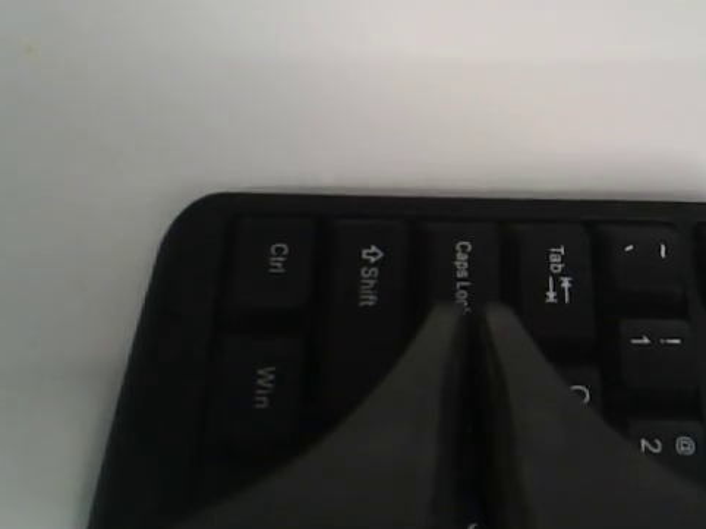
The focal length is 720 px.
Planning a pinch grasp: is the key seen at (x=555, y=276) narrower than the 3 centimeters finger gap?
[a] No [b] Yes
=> b
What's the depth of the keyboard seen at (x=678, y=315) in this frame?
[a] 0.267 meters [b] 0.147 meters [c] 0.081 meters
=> b
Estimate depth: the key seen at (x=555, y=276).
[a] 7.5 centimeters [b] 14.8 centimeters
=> b
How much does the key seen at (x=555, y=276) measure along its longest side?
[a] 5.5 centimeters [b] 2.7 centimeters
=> b
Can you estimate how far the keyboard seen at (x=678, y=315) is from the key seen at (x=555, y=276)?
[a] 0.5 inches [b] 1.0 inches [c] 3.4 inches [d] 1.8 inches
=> b
